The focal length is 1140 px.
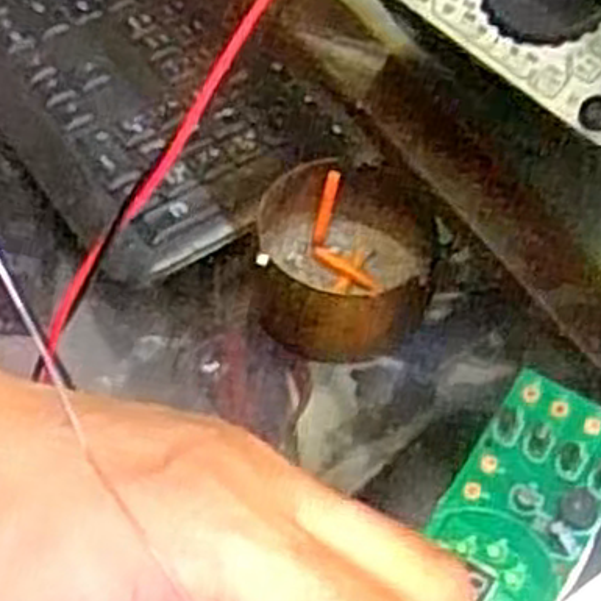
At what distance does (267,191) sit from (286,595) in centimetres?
30.0

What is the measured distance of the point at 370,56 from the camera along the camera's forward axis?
0.533 m

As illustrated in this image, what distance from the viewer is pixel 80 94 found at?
21.71 inches

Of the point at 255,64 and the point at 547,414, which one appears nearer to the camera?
the point at 547,414

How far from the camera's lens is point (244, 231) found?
499 mm

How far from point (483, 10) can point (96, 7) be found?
0.283 meters

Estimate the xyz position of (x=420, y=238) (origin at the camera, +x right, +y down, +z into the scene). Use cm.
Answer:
(5.5, -2.9, 51.7)

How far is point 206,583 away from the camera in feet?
0.706

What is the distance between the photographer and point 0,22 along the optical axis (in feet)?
1.918

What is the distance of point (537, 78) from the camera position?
360 mm

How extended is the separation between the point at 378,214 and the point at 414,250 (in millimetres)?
23

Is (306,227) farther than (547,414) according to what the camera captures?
Yes

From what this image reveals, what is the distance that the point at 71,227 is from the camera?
52.5cm

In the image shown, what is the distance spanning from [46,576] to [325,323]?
25.5cm

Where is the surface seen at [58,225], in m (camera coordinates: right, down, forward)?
(-0.111, -0.035, 0.528)

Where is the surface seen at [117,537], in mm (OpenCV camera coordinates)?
(-34, 44, 215)

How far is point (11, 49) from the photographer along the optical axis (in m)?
0.573

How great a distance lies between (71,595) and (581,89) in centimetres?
22.4

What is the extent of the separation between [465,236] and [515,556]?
0.263m

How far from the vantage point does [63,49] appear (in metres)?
0.578
